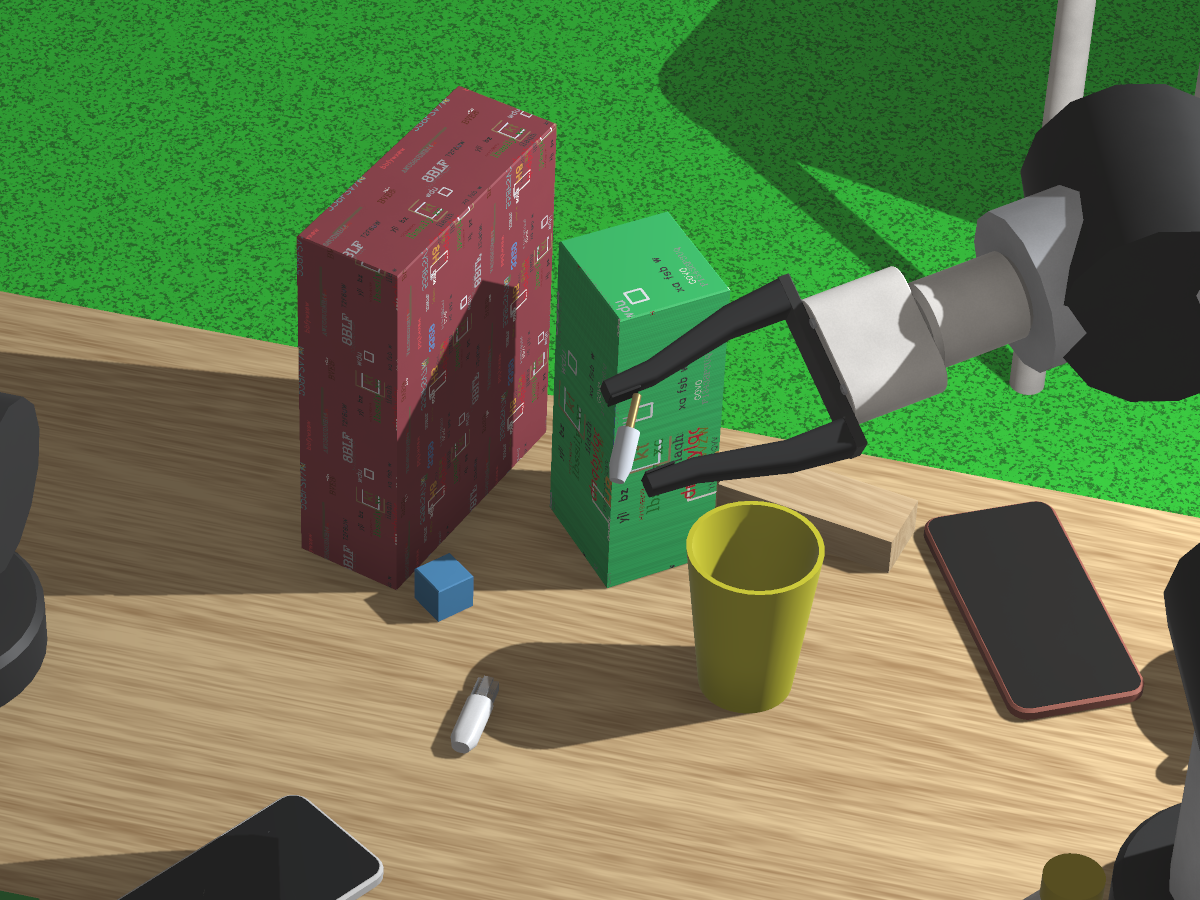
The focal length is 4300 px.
Distance, the spot at (656, 813) to the plug located at (625, 445) in feet? Number only. 1.2
what is distance of the plug located at (625, 445) to the camera
[feet] Number only. 6.3
What distance separates the spot at (265, 833) from the camera in feet? Number only. 7.2
I need to know if the cup located at (751, 600) is closer than 4.7 ft to the camera. Write 1 for yes and 0 for no. 0
Tell me how far into the scene the spot at (294, 888) sits, measured from the camera. [feet] Number only. 7.1
